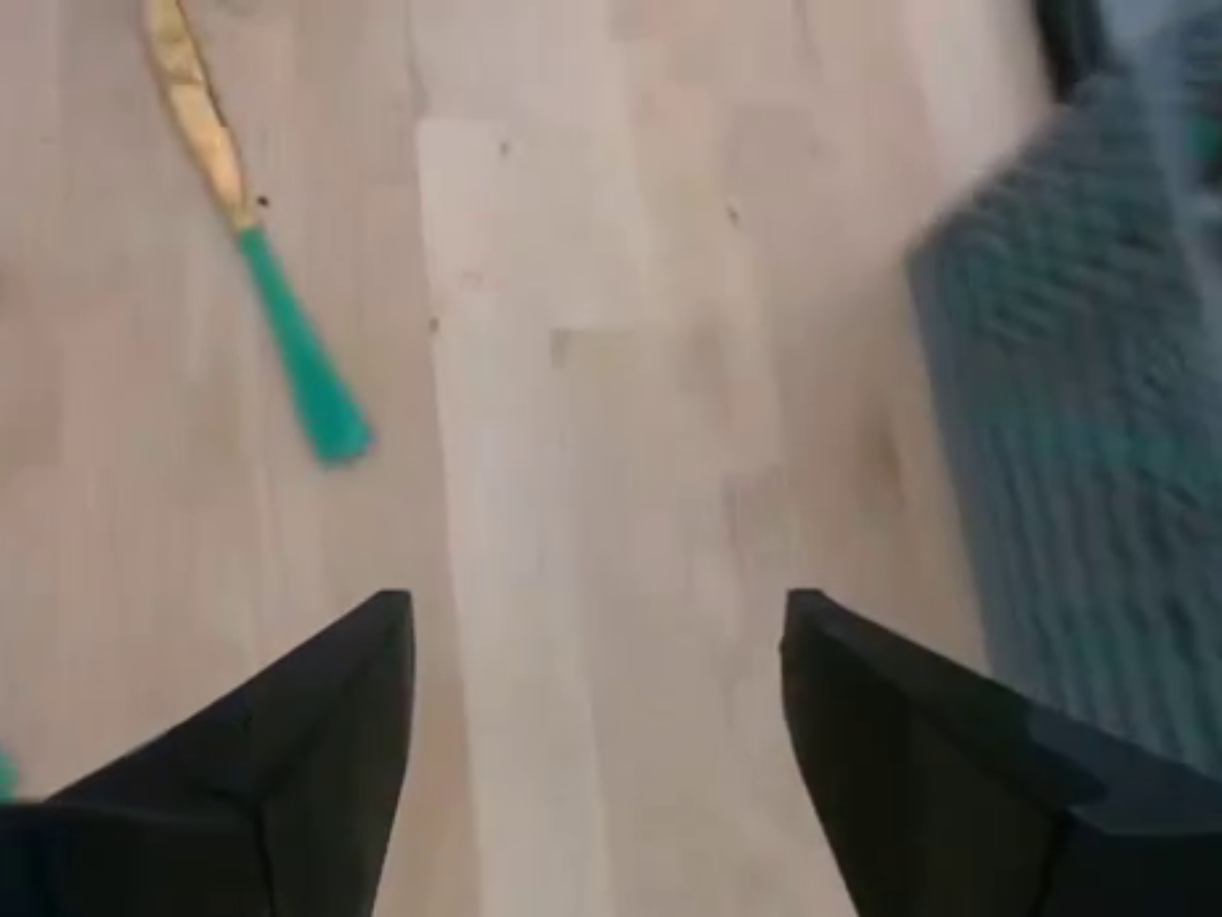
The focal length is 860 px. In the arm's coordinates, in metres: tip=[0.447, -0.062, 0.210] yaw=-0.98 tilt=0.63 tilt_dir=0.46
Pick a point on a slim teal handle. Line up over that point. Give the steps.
Slim teal handle: at (337, 428)
Where the gripper would land: (486, 686)
Error right in the image ≈ -0.059 m
Error up in the image ≈ 0.097 m
Image right, in the arm's axes = (cos(yaw), sin(yaw)) = (cos(-0.98), sin(-0.98)) = (0.557, -0.830)
Image up, in the arm's axes = (-sin(yaw), cos(yaw)) = (0.830, 0.557)
Move = error right · image right + error up · image up = -0.059 · (0.557, -0.830) + 0.097 · (0.830, 0.557) = (0.048, 0.103) m
Target = tip + move = (0.447, -0.062) + (0.048, 0.103) = (0.495, 0.041) m
Length of the move = √(0.048² + 0.103²) = 0.114 m
Lined up before the move (within 0.02 m)? 0.114 ≥ 0.02, so no
